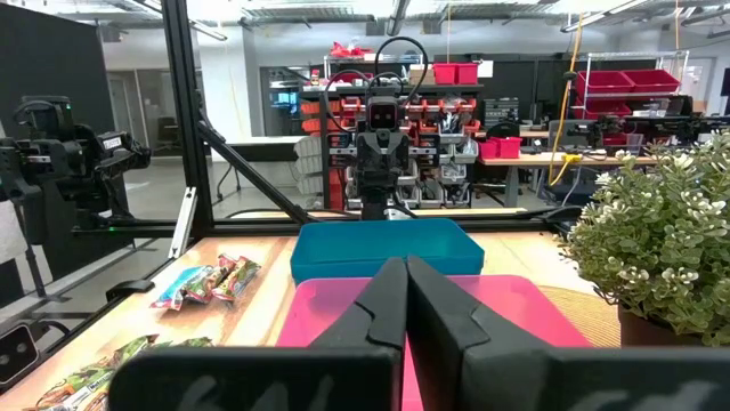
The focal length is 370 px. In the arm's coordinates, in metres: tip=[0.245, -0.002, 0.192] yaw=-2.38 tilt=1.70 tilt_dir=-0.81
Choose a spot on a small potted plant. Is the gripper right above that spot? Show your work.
Small potted plant: at (647, 241)
Spot straight below the gripper: below the picture
Offset right in the picture ~ 0.198 m
Offset up in the picture ~ 0.160 m
Picture right, in the arm's axes = (cos(yaw), sin(yaw)) = (cos(-2.38), sin(-2.38)) = (-0.724, -0.690)
Picture up, in the arm's axes = (-sin(yaw), cos(yaw)) = (0.690, -0.724)
Move = offset right * picture right + offset up * picture up = 0.198 * (-0.724, -0.690) + 0.160 * (0.690, -0.724) = (-0.033, -0.252) m
Goal = tip + move = (0.245, -0.002) + (-0.033, -0.252) = (0.212, -0.254) m
Length of the move = sqrt((-0.033)**2 + (-0.252)**2) = 0.254 m
Lined up (within 0.02 m)? 0.254 >= 0.02, so no
